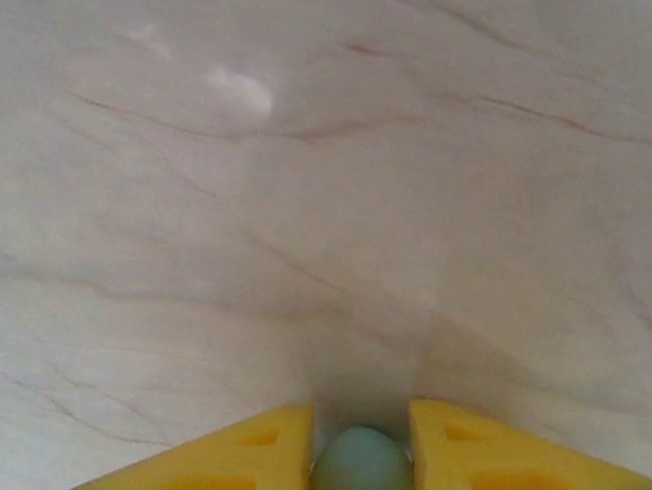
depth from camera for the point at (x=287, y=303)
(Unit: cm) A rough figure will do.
It's about 9 centimetres away.
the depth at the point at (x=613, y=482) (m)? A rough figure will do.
Looks like 0.07 metres.
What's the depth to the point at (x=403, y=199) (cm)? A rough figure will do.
Its depth is about 7 centimetres.
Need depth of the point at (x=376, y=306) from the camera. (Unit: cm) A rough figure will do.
The point at (x=376, y=306) sits about 8 centimetres away.
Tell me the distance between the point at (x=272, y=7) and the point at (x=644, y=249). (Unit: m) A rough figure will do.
They're about 0.05 metres apart.
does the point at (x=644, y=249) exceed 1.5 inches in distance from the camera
Yes
